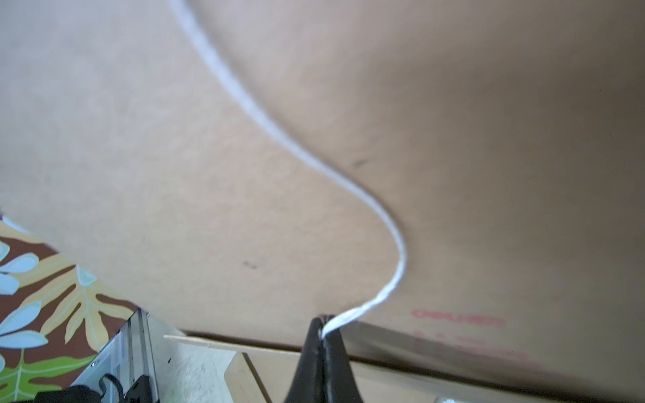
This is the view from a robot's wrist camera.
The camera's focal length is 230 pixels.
<question>distance pixel (55, 12) and pixel (177, 203)
In mm, please.</question>
<answer>41 mm</answer>
<question>Need depth of pixel (55, 12) from the camera. In mm, please.</question>
<answer>41 mm</answer>
<question>Which of pixel (265, 209) and pixel (117, 300) is the camera farther from?</question>
<answer>pixel (117, 300)</answer>
